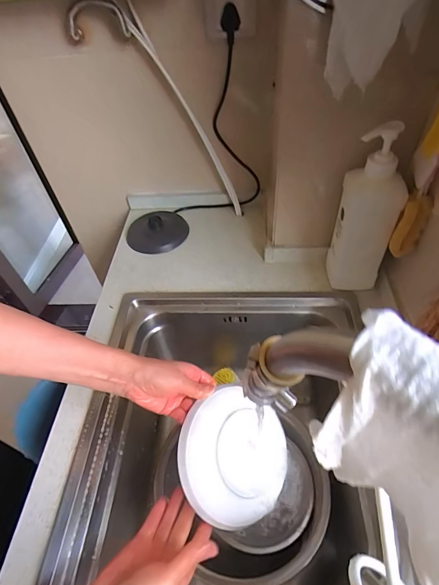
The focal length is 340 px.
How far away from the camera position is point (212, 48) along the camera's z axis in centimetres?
57.7

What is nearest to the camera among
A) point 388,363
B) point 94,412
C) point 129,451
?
point 388,363

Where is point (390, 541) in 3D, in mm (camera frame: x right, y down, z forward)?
(153, 223, 304)

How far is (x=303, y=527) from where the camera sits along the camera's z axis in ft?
1.73

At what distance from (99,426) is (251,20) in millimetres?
662

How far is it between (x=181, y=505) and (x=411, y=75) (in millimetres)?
603

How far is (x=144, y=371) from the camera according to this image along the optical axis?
1.379 ft

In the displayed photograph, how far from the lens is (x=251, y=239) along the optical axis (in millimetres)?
741

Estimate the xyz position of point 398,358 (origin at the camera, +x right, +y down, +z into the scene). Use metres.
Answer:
(0.065, 0.024, 0.124)

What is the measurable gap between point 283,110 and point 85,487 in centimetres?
83.6

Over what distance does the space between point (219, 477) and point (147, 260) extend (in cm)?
44.7

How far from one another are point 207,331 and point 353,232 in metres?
0.37

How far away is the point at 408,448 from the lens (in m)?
0.13

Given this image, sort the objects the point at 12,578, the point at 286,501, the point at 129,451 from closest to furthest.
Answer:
the point at 12,578 → the point at 286,501 → the point at 129,451

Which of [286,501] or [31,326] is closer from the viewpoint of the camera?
[31,326]

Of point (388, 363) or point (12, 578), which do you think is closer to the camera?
point (388, 363)

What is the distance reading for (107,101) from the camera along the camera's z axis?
672 millimetres

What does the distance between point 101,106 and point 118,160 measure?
0.12 meters

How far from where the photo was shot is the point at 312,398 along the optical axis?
0.71m

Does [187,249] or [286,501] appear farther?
[187,249]

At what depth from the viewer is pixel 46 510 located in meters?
0.43

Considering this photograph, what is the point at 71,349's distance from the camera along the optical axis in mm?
406

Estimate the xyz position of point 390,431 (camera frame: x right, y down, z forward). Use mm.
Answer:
(68, 55, 135)
